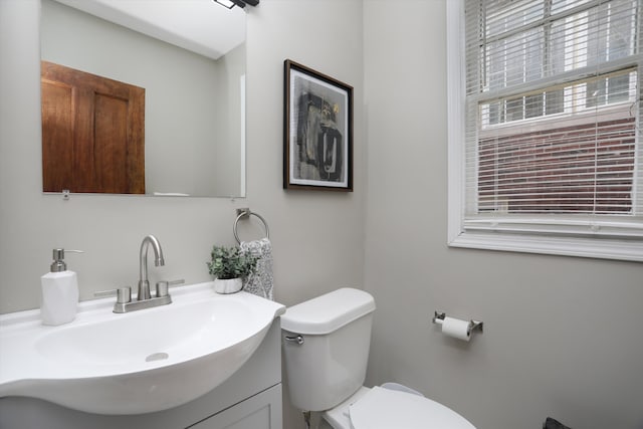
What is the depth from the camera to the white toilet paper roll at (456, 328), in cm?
131.2
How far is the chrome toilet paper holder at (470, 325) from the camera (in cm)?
132.3
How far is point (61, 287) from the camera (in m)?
0.715
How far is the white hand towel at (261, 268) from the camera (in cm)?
107.8
